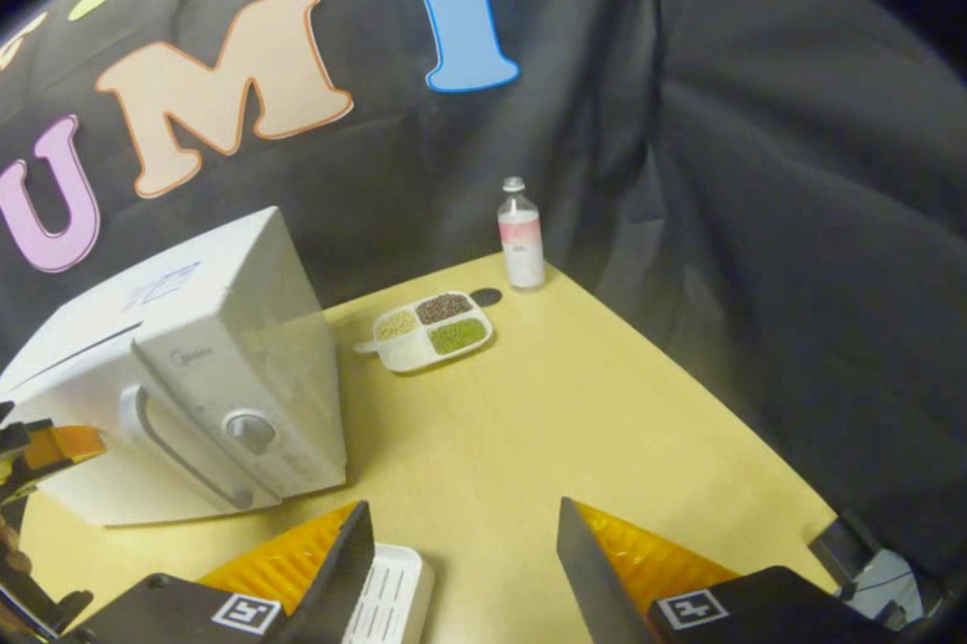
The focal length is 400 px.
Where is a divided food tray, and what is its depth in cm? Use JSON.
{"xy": [433, 327], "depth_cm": 54.9}
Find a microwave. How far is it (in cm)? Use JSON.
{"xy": [179, 358], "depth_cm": 22.8}
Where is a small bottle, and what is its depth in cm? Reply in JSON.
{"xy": [516, 213], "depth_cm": 51.7}
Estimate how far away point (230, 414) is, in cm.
26.7
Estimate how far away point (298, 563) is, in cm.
9.2
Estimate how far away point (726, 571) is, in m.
0.075
